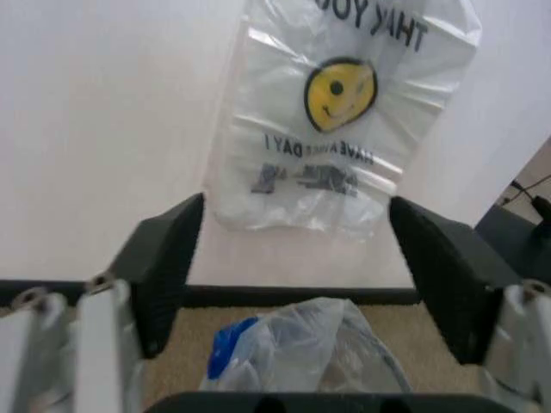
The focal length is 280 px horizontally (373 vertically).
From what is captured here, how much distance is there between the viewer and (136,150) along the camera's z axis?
38.2 centimetres

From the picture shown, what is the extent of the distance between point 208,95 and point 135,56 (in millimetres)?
90

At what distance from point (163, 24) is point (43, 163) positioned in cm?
21.7

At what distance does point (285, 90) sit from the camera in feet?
1.166

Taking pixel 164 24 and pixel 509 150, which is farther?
pixel 509 150

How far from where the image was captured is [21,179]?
1.206 feet

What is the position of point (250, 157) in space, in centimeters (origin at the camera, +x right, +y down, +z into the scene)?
(-3.2, -5.2, 38.8)

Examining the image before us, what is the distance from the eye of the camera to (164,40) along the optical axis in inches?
12.58

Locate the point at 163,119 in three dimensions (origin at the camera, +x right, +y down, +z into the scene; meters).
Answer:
(-0.147, -0.088, 0.368)

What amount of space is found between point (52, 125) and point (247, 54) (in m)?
0.250

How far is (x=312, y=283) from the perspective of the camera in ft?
2.157

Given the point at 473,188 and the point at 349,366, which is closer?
the point at 349,366

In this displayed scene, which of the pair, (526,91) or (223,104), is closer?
(223,104)

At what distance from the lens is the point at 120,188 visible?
1.338 feet

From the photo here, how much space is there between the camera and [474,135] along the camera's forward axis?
0.519 m

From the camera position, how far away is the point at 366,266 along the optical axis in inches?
26.38

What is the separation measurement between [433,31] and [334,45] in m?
0.134
